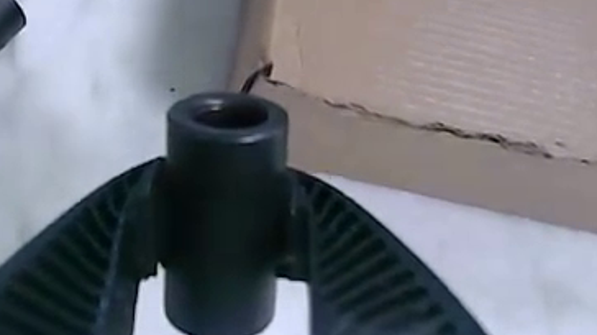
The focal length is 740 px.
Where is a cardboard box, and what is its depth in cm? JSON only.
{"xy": [501, 171], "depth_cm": 18.7}
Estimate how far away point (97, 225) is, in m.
0.113
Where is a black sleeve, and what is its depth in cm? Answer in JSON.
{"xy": [225, 237], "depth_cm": 12.1}
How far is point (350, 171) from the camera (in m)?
0.203
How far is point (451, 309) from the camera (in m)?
0.094
